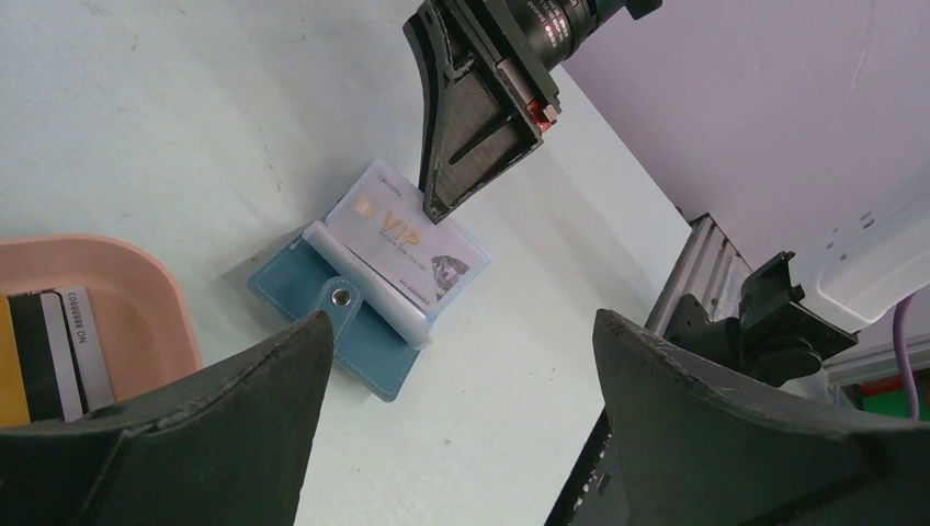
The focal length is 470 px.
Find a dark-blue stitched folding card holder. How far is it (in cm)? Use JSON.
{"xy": [363, 341], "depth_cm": 26.6}
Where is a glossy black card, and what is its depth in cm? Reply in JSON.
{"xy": [38, 351], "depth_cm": 19.9}
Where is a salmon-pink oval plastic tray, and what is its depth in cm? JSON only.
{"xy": [121, 285], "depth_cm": 22.1}
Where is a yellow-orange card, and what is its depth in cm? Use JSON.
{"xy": [8, 367], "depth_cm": 18.8}
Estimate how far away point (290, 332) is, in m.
0.121
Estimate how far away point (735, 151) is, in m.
0.644
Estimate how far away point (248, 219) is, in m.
0.287
